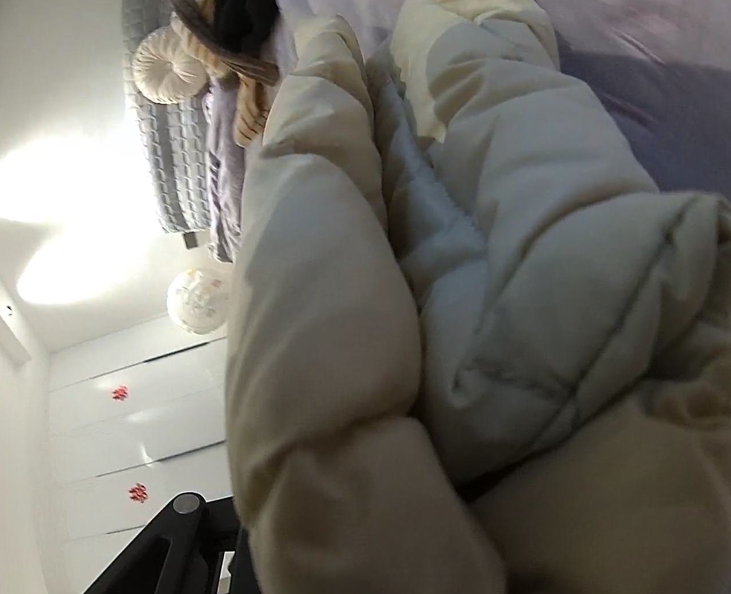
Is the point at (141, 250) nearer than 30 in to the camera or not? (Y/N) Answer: N
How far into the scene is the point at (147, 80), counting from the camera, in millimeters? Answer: 1047 mm
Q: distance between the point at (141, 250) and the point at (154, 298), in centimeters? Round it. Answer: 44 cm
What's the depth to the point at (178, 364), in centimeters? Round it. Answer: 215 cm
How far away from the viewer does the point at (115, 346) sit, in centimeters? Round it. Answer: 215 cm
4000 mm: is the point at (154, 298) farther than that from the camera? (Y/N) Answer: N
